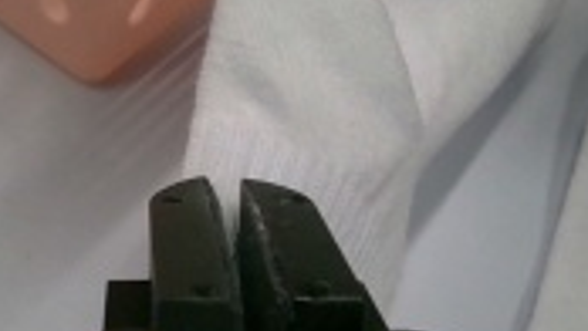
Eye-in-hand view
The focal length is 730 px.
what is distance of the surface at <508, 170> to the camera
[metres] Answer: Its depth is about 0.210 m.
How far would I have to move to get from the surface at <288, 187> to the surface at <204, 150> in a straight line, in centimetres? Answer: Estimated: 1.3 cm.
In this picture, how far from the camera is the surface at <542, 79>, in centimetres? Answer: Roughly 23.7 cm from the viewpoint.
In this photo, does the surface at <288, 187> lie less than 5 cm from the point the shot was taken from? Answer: No.
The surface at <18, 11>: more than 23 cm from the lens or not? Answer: No.
